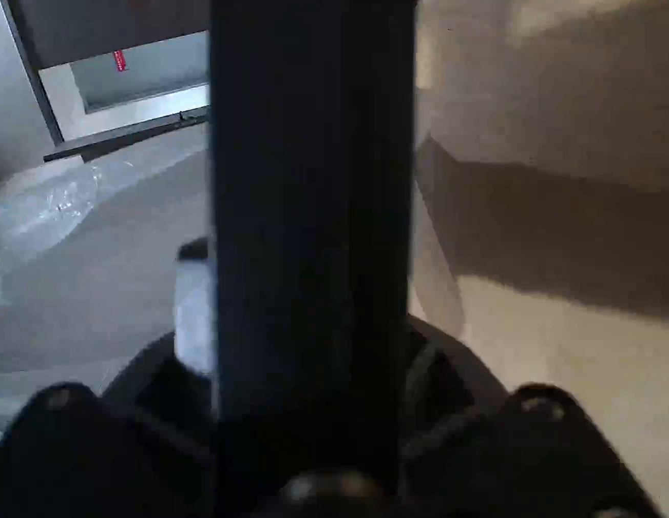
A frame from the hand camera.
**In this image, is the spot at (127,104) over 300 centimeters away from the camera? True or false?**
True.

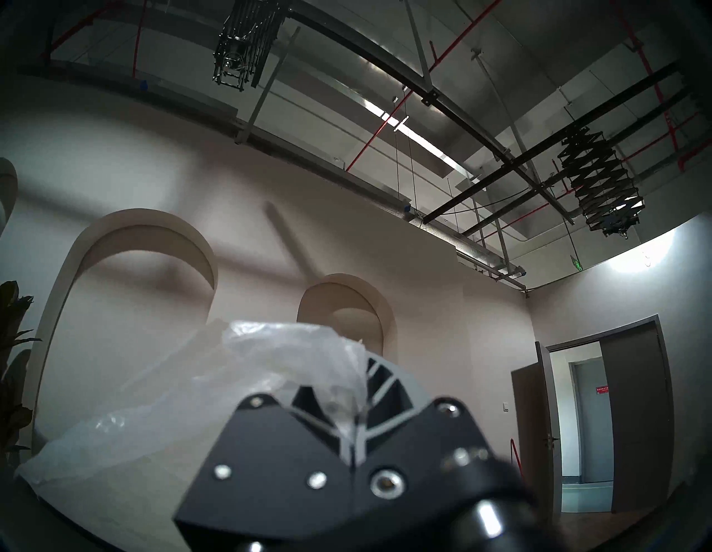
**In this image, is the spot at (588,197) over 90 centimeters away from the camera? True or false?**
True.

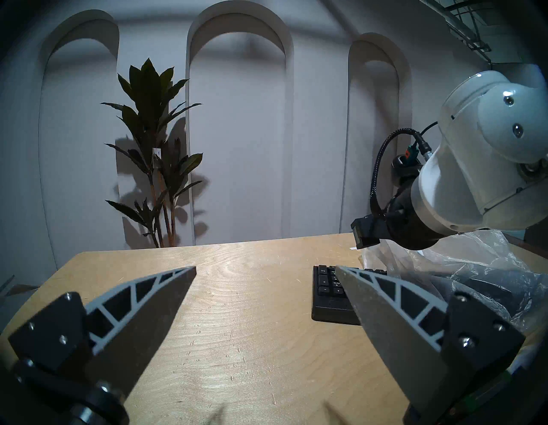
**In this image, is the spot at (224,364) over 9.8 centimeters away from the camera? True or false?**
True.

